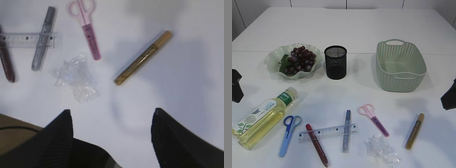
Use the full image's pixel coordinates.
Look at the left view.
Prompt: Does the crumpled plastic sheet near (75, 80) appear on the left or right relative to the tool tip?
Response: Left

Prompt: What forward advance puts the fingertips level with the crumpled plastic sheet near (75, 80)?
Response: Approx. 19.6 centimeters

